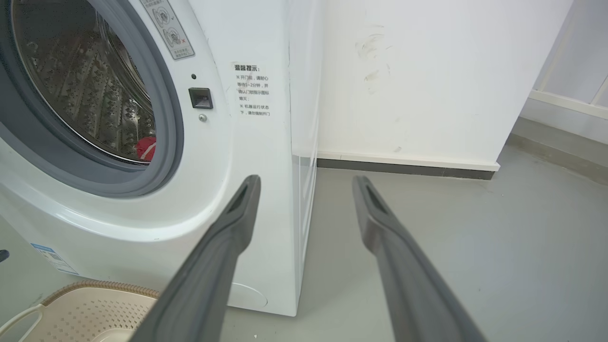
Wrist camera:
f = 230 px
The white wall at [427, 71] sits 0.721 m from the camera.
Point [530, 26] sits 0.614 m from the camera.
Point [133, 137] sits 0.613 m from the camera.
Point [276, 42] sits 0.191 m from the camera.
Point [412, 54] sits 0.704 m from the camera.
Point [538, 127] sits 1.131 m from the camera.
